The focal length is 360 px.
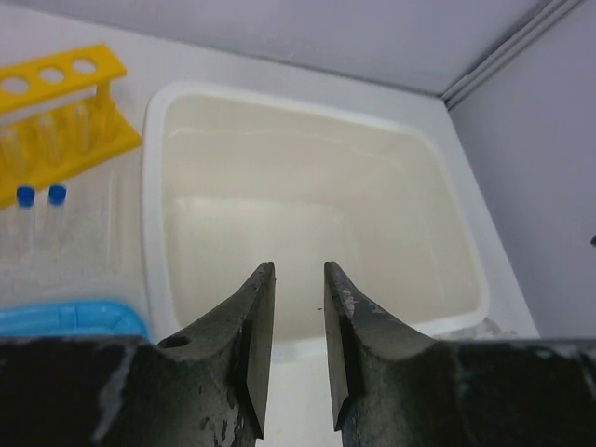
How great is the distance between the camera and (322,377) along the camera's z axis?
440 millimetres

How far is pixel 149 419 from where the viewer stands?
0.118ft

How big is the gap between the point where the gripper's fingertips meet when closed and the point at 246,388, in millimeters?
78

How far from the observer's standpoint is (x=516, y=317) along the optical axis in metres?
0.651

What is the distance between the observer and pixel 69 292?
35.3 cm

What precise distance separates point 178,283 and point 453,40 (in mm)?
700

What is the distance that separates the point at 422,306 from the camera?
429 mm

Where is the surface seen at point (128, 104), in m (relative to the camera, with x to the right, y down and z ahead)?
(-0.225, -0.152, 0.464)

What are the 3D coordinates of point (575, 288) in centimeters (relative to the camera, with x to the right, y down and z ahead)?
(51.0, 12.3, 67.5)

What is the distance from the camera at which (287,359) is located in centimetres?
24.7

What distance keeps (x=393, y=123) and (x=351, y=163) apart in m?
0.073

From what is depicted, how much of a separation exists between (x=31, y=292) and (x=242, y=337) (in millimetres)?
358

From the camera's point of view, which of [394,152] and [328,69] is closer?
[394,152]

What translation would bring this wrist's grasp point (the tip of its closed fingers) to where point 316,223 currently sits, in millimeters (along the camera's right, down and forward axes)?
(21, -17, 376)

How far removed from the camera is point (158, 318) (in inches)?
8.60

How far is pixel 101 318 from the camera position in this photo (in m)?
0.352

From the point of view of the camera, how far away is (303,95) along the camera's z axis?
0.622 meters

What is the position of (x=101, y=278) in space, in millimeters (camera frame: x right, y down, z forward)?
(-208, 58, 371)

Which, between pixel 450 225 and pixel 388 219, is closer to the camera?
pixel 450 225

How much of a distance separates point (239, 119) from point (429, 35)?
1.761 ft

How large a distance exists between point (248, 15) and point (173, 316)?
503 mm

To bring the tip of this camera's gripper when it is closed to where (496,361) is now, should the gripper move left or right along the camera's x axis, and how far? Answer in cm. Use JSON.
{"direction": "right", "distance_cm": 2.0}

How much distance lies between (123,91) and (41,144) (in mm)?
128

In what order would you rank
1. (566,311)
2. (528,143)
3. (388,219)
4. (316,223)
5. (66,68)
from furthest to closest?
(528,143) > (566,311) > (316,223) > (388,219) > (66,68)

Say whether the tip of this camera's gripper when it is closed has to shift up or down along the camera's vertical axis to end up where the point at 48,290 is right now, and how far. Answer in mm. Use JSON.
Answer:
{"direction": "down", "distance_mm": 46}

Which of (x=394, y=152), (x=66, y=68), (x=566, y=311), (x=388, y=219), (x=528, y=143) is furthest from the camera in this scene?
(x=528, y=143)

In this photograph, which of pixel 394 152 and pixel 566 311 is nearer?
pixel 394 152
